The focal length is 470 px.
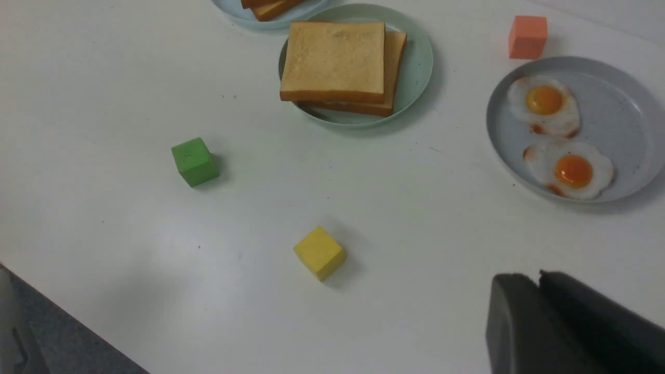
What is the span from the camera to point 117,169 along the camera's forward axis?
21.56 inches

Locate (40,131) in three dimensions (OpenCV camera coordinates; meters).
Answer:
(-0.369, -0.078, 0.579)

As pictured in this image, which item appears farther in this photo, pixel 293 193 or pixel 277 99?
pixel 277 99

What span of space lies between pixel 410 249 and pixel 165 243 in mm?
259

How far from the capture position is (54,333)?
1.153 m

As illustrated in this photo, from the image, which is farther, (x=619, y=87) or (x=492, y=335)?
(x=619, y=87)

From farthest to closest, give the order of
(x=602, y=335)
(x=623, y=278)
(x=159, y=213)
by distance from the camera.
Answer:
(x=159, y=213)
(x=623, y=278)
(x=602, y=335)

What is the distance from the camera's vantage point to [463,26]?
0.604 m

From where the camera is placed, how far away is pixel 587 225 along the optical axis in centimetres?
48.0

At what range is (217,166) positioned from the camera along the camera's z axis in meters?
0.539

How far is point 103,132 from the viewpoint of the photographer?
0.571 m

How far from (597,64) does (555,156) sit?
13.0 cm

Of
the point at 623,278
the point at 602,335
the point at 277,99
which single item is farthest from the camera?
the point at 277,99

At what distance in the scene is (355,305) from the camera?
1.517 ft

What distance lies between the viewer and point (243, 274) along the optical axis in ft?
1.585

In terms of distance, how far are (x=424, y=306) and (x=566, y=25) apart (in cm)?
40.6

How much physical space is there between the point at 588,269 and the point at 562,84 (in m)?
0.218

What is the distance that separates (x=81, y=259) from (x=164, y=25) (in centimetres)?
33.1

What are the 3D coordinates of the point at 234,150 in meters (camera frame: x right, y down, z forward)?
(-0.126, -0.052, 0.547)

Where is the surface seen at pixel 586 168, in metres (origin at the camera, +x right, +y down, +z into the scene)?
(0.255, -0.029, 0.496)

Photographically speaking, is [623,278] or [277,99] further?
[277,99]

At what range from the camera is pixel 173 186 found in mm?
533

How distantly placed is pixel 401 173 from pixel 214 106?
243 mm
